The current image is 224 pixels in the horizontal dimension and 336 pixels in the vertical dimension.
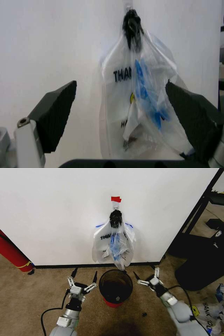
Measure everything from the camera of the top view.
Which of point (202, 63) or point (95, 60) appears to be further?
point (202, 63)

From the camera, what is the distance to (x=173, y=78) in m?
0.436

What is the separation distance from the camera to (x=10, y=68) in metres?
0.370

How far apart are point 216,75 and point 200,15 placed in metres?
0.263

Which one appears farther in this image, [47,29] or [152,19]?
[152,19]

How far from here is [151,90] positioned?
0.463m

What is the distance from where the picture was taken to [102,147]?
38.1 centimetres

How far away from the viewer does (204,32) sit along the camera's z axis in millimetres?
559

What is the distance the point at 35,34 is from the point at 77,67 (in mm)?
156

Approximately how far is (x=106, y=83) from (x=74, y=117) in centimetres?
17.3

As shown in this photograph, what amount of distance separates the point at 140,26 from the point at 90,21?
0.190 metres

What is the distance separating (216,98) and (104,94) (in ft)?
2.166

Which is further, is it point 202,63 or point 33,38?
point 202,63

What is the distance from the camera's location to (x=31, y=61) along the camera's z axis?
38.3 centimetres

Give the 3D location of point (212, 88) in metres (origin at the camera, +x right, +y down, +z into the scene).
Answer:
(0.548, 0.018, 0.610)

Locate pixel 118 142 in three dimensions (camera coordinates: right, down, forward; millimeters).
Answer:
(27, 160, 414)

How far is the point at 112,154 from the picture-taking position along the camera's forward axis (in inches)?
15.65

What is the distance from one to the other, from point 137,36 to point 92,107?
27.2 cm

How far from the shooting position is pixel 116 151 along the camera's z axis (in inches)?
16.04

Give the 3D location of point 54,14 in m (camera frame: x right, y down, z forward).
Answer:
(-0.196, -0.181, 0.386)

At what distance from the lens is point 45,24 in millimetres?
383
